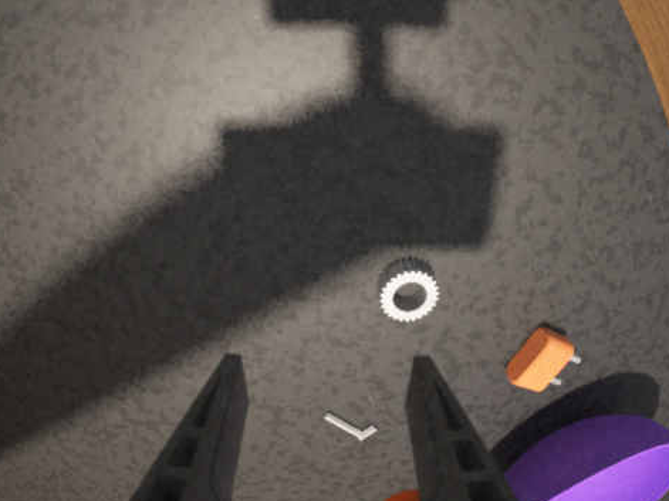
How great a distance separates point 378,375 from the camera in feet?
0.724

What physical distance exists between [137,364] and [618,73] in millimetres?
294

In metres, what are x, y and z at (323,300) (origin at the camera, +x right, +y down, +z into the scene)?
(-0.005, 0.024, 0.196)

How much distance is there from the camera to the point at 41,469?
0.269m

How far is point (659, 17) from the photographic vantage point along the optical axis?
80.8 centimetres

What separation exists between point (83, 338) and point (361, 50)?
20.7cm

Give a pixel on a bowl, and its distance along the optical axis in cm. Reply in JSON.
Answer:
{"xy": [602, 493], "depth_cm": 27.4}

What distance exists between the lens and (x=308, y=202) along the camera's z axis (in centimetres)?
17.4

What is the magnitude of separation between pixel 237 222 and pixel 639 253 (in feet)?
0.724

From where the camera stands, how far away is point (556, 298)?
0.204m

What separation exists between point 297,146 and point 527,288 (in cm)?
13.7

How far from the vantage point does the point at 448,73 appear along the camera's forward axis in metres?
0.151

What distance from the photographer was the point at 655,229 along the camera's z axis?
0.617ft

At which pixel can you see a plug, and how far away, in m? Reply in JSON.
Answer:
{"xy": [541, 359], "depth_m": 0.202}

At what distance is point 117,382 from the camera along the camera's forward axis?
0.713 feet

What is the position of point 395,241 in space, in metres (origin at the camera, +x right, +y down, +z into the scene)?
(0.027, -0.004, 0.184)

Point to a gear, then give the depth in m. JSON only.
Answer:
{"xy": [408, 303], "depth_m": 0.193}

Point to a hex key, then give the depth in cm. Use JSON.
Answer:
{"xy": [350, 427], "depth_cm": 23.5}
